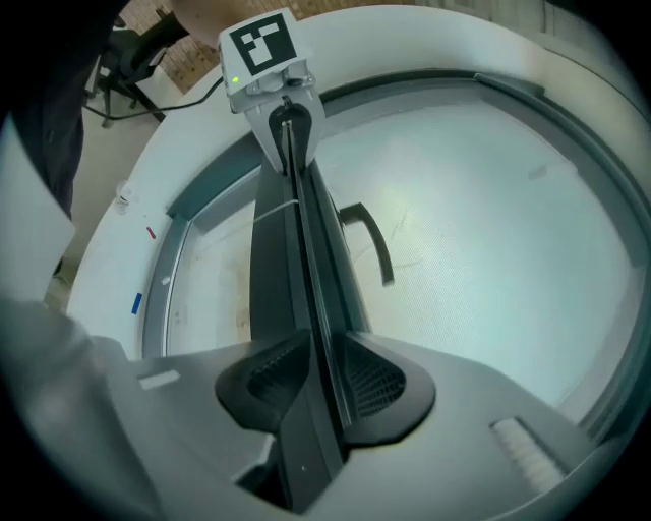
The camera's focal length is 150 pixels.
Input: How far from the camera would you say the spot at pixel column 280, row 327 is?
Output: Approximately 12.7 centimetres.
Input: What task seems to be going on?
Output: A gripper seems to be handling or closing a grey-framed case or bin with a dark curved handle on a white table.
Input: Range to the spot at pixel column 317, row 399?
Output: Approximately 9.6 centimetres.
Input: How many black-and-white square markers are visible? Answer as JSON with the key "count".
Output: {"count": 1}
Input: please estimate depth for the spot at pixel column 340, row 368
Output: The camera is 10.1 centimetres from the spot at pixel column 340, row 368.
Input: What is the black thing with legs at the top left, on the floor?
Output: An office chair
Input: depth of the bar at column 306, row 255
Output: Close to 13.7 centimetres.
